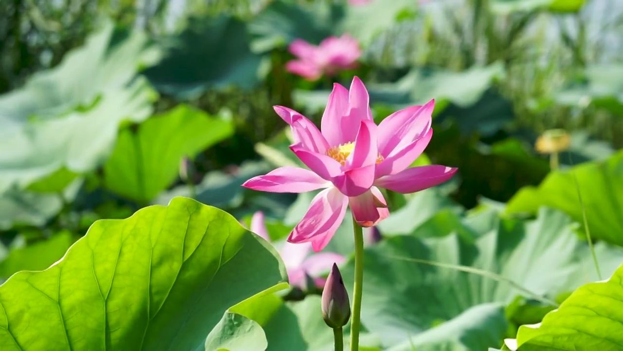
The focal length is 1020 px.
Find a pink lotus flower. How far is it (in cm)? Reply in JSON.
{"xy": [353, 163], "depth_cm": 98.0}
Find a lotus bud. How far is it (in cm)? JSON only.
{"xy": [335, 300], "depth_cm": 101.2}
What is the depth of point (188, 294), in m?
1.168
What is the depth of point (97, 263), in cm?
112.2
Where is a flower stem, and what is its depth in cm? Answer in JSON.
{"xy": [357, 284], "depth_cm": 99.3}
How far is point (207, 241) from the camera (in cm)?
114.4
